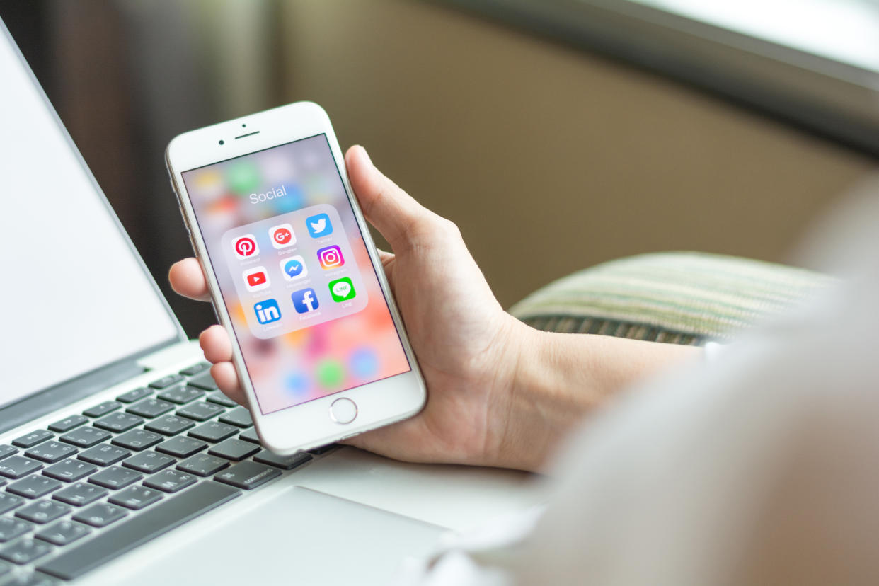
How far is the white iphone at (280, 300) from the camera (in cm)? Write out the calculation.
Edges: (240, 116), (350, 436)
True span across the line of sight ≈ 12.7 cm
Span in the image = √((350 - 240)² + (436 - 116)²) = 338 px
Focal length ≈ 2010 px
Depth = focal length × true span / span in the image = 2010 × 12.7 / 338 = 75.5 cm
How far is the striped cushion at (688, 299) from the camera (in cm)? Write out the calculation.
Edges: (512, 313), (826, 278)
True span across the line of sight ≈ 13.2 cm
Span in the image = √((826 - 512)² + (313 - 278)²) = 316 px
Depth = focal length × true span / span in the image = 2010 × 13.2 / 316 = 84.0 cm
